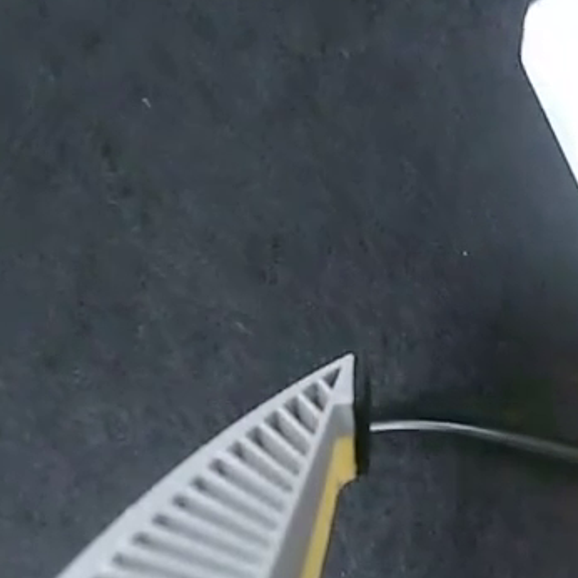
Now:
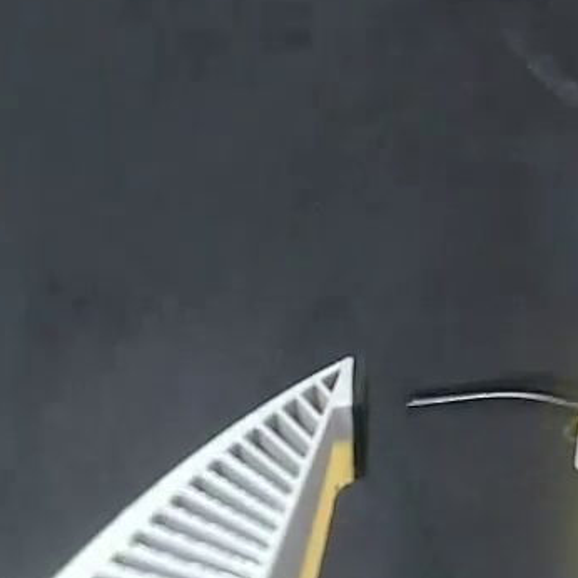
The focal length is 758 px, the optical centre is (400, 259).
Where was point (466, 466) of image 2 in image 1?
[329, 568]
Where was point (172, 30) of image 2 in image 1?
out of view
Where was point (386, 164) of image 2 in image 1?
[192, 68]
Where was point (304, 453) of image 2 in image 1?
on the gripper
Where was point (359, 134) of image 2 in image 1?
[149, 23]
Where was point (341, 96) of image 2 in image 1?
out of view
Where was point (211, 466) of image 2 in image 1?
on the gripper
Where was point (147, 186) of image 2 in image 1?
out of view
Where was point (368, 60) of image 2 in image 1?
out of view
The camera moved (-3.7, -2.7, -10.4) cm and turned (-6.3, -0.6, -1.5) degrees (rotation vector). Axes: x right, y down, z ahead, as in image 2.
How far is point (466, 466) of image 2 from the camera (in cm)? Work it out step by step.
Same point in image 1: (329, 568)
Lens distortion: small
With the camera's turn undone = (329, 568) rotated by (6.3, 0.6, 1.5) degrees = (333, 473)
Shift in x = 333 - 466 = -133 px
Pixels from centre = 333 - 400 = -67 px
Depth = (focal length * move right - pixels from centre * move ahead) / shift = (758 * (-3.7) - (-67) * (-10.4)) / (-133) = (-2804.6 - 696.8) / (-133) = -3501.4 / (-133) = 26.3 cm
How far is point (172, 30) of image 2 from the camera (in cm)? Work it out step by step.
Same point in image 1: out of view, so can't triangulate
Estimated depth ~ 27.0 cm
